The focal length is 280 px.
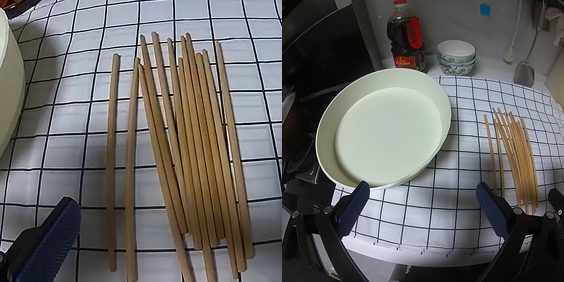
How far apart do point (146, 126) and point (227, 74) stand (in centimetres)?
10.6

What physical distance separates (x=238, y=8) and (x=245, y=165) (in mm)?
220

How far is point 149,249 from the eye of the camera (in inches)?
9.01

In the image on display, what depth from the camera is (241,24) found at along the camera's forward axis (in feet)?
1.036

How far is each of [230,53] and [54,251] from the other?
0.286m

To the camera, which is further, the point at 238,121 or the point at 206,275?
the point at 238,121

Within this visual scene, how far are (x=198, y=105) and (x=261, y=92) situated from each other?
71 mm

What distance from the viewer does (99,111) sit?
0.984ft

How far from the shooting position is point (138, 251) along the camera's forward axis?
230mm

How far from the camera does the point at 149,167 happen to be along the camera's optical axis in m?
0.261

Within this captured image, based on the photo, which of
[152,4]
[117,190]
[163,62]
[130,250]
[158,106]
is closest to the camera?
[130,250]

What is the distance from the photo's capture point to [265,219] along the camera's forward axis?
0.720ft

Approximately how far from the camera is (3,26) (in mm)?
322

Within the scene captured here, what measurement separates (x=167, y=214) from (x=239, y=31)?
0.237 meters

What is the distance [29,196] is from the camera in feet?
0.891

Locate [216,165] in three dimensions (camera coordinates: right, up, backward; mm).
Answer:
(68, -23, -245)

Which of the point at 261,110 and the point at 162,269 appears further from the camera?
the point at 261,110

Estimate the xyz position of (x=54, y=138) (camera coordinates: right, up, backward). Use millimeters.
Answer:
(-96, 2, -296)

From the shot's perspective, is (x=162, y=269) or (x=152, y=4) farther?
(x=152, y=4)

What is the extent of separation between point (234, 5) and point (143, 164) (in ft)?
0.812

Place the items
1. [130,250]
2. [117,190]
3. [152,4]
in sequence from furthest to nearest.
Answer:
[152,4] → [117,190] → [130,250]

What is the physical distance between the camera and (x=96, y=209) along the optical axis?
0.254m

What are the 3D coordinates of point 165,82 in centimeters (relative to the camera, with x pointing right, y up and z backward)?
(2.6, 6.3, -29.5)
